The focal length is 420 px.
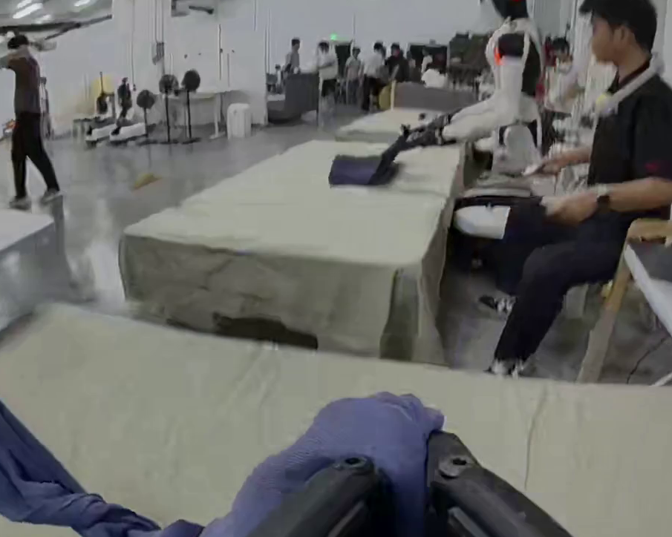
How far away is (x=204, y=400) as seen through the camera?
0.720 m

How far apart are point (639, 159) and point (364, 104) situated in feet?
20.828

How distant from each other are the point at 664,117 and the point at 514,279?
0.880 meters

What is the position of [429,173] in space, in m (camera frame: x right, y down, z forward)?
(0.484, -0.501, 2.143)

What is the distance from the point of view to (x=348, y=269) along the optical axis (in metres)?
1.226

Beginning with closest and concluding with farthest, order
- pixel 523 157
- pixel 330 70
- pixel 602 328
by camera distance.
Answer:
pixel 602 328
pixel 523 157
pixel 330 70

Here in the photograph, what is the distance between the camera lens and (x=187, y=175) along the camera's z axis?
169.12 inches

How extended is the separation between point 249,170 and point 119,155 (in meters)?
4.611

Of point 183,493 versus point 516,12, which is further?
point 516,12

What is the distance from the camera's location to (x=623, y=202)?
93.0cm

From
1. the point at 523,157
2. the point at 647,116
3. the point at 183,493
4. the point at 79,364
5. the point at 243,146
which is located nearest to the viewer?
the point at 183,493

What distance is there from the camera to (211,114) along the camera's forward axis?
20.998 ft

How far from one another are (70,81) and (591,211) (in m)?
8.585

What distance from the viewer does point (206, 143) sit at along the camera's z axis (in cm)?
597.3

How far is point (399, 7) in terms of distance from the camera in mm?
6060

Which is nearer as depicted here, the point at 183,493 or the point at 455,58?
the point at 183,493

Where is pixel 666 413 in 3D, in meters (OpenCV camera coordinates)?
(0.580, 0.275, 0.567)

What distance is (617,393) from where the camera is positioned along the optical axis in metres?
0.640

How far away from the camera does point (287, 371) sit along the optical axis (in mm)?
783

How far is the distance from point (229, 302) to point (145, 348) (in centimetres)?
56.5

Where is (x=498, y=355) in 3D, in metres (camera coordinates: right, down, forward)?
(0.532, 0.296, 1.306)

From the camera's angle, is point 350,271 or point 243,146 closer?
point 350,271

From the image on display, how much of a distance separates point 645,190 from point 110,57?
27.435ft
